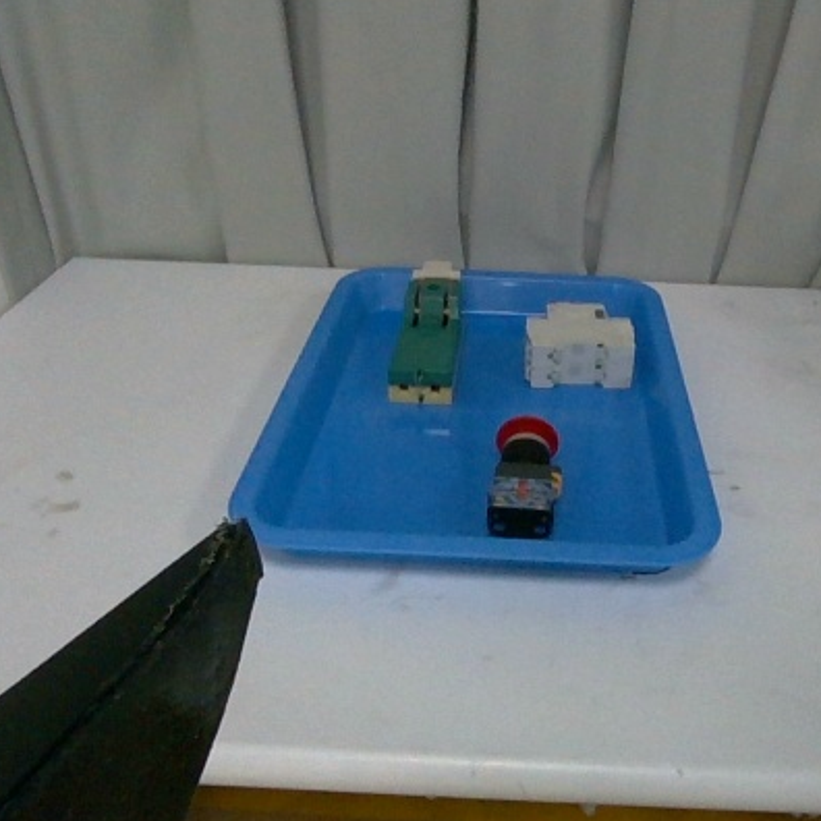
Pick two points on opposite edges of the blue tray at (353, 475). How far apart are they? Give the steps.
Physical span ≈ 26.2 cm
Edge pixels: (274, 409), (694, 428)
Span in pixels = √((694 − 274)² + (428 − 409)²) = 420 px
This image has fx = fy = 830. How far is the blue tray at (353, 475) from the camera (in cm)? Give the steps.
Depth = focal length × physical span ÷ span in pixels = 830 × 26.2 ÷ 420 = 51.8 cm
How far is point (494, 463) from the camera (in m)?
0.530
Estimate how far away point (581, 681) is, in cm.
39.3
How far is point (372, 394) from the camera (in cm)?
58.9
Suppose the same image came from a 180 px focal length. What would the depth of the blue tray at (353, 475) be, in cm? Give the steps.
Depth = focal length × physical span ÷ span in pixels = 180 × 26.2 ÷ 420 = 11.2 cm
